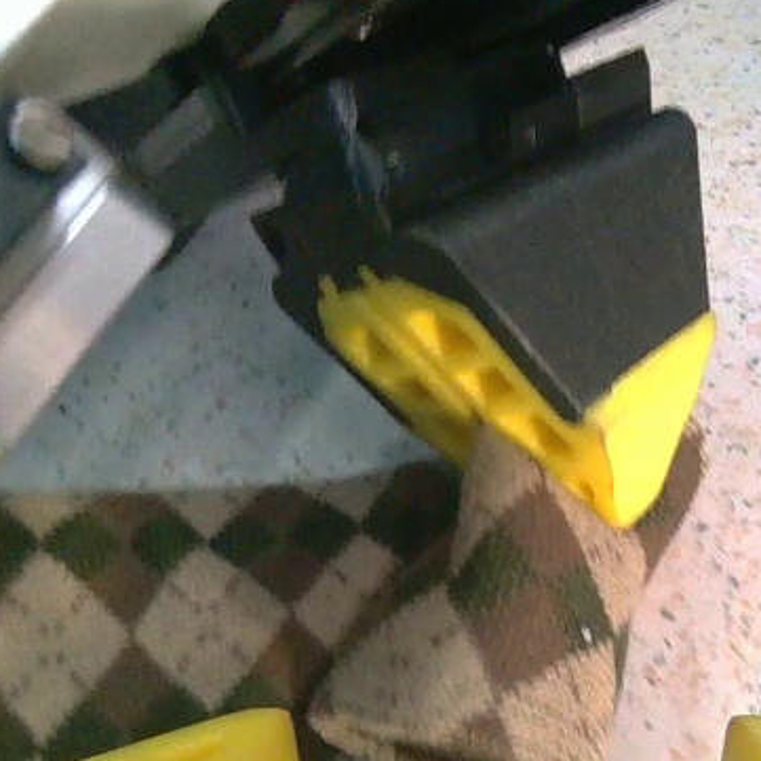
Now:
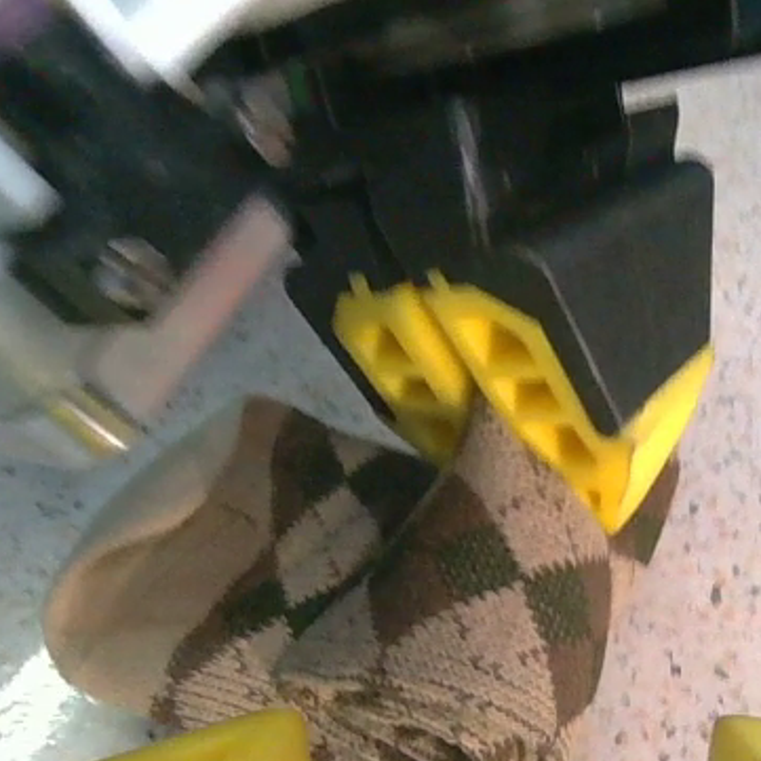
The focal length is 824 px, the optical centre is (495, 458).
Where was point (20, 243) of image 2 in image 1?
moved
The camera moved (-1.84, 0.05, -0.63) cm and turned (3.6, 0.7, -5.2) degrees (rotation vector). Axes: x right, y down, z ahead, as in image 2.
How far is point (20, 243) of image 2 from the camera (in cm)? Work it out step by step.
Same point in image 1: it moved, so can't triangulate
Depth ≈ 6.9 cm
